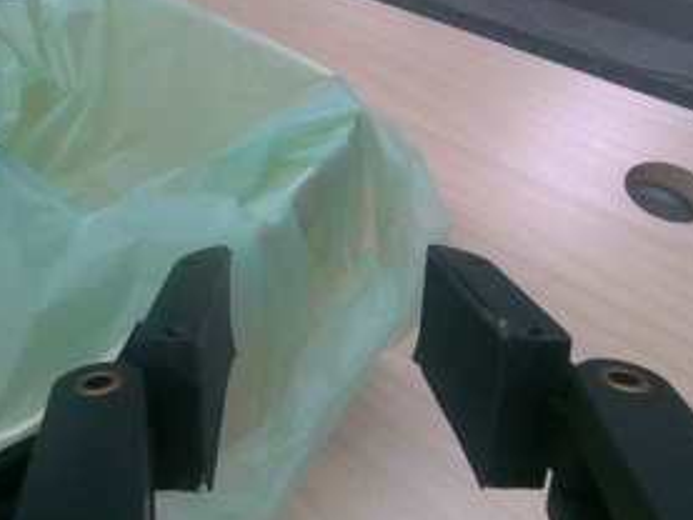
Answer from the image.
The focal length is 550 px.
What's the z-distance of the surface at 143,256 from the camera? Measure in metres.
Around 0.111 m

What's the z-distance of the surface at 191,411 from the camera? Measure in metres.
Around 0.071 m

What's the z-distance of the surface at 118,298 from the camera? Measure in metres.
Around 0.107 m

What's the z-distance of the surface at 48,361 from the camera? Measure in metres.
Around 0.108 m

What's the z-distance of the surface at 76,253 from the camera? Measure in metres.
Around 0.118 m

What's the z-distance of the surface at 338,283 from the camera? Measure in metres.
Around 0.187 m

